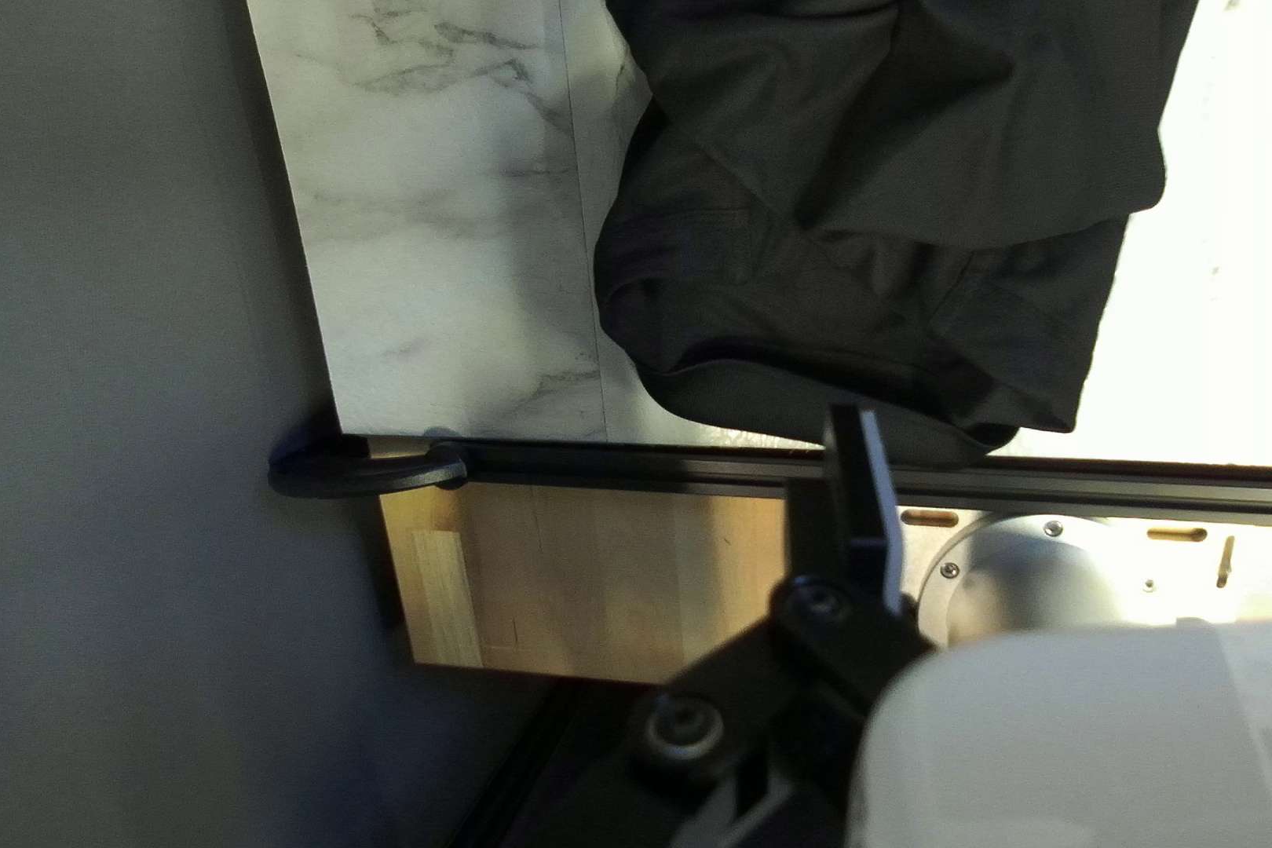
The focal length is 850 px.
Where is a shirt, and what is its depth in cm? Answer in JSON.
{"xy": [893, 205], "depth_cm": 33.6}
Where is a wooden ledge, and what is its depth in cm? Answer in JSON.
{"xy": [626, 581], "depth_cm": 49.3}
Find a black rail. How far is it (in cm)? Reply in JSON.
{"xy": [626, 468], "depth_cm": 44.3}
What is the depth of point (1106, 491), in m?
0.409
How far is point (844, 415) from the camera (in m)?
0.135
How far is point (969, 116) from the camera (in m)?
0.316
